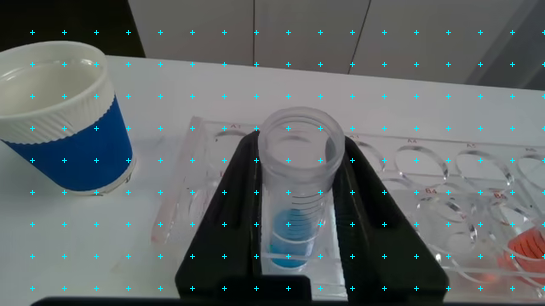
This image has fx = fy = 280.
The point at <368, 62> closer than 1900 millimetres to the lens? yes
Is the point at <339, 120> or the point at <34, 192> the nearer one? point at <34, 192>
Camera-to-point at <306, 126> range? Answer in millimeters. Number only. 112
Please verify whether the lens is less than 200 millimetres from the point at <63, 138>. yes
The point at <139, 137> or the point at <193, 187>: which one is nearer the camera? point at <193, 187>
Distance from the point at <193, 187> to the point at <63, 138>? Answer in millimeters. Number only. 91
